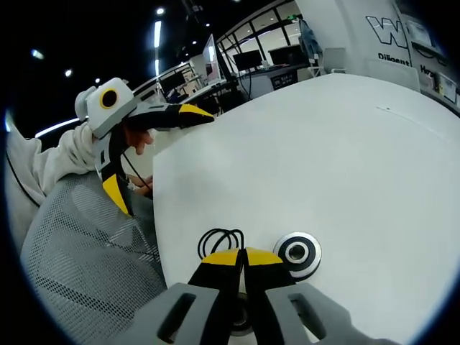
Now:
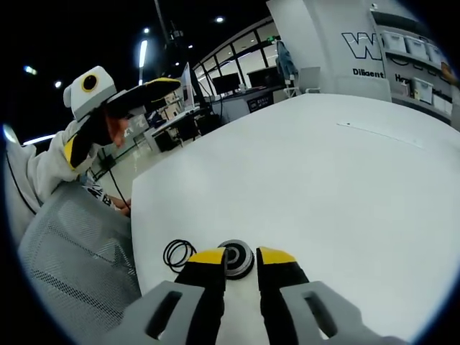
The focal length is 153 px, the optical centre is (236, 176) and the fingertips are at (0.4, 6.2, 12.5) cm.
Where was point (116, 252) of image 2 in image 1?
[135, 235]
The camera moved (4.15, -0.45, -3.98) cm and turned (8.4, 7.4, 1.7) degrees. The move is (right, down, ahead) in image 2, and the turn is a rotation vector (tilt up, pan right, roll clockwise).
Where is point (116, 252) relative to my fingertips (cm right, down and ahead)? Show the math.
Same point in image 1: (135, 235)
Lens distortion: too large to triangulate
Estimated depth: about 18.0 cm
Right of the camera: about -21.2 cm
Down from the camera: about 13.4 cm
From the fingertips = (right, down, depth) - fingertips = (-21.2, 13.4, 18.0) - (0.4, 6.2, 12.5) = (-21.6, 7.2, 5.5) cm
Is that point where the fingertips would close? no
